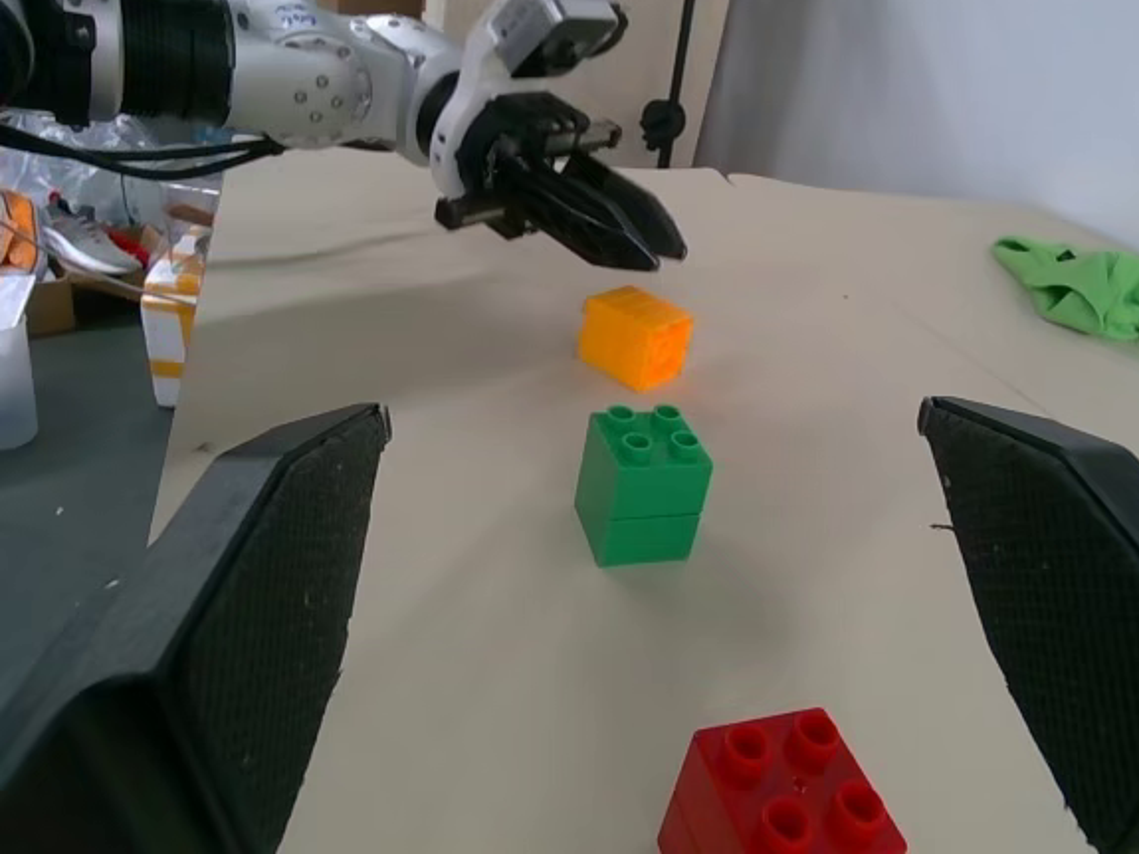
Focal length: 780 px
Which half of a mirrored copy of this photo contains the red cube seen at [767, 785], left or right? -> left
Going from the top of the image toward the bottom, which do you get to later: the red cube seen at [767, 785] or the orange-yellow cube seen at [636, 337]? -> the red cube
